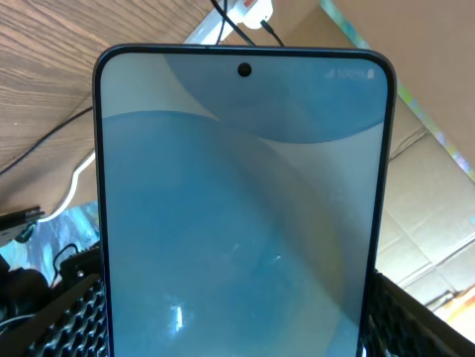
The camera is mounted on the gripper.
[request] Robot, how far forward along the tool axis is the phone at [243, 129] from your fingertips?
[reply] About 0.006 m.
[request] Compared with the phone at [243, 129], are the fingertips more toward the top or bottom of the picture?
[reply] Bottom.
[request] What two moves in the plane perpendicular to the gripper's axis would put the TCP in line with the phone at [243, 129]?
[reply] Right: 0.005 m, then up: 0.048 m.
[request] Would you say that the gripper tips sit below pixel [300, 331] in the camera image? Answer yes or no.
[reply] No.
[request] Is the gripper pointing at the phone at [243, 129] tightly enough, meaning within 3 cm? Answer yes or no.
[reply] no
